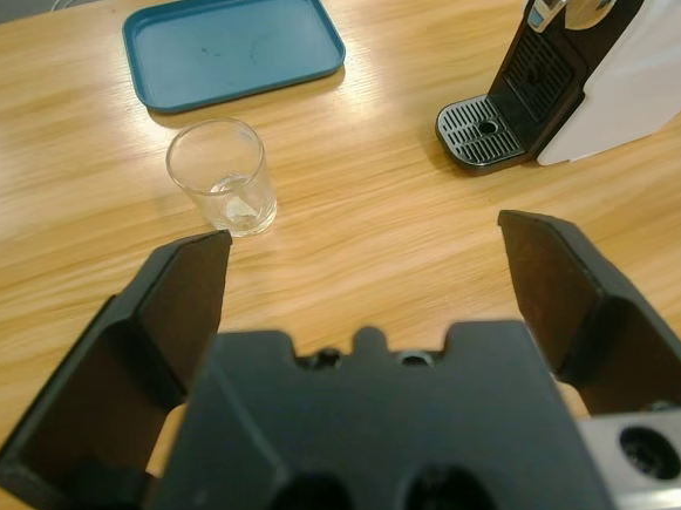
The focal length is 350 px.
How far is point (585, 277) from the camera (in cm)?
7.7
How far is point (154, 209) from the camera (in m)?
0.335
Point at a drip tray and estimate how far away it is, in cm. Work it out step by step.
Position in the image: (477, 137)
Edge pixels: (453, 103), (499, 168)
Span in pixels = √((499 − 453)² + (168 − 103)²) = 80 px
Actual span ≈ 8.8 cm
Distance from the camera = focal length × actual span / span in pixels = 350 × 8.8 / 80 = 38.5 cm
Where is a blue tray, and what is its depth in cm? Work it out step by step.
Position in the image: (232, 43)
Edge pixels: (130, 66), (331, 22)
Span in pixels = √((331 − 130)² + (66 − 22)²) = 206 px
Actual span ≈ 24.2 cm
Distance from the camera = focal length × actual span / span in pixels = 350 × 24.2 / 206 = 41.1 cm
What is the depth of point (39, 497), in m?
0.052
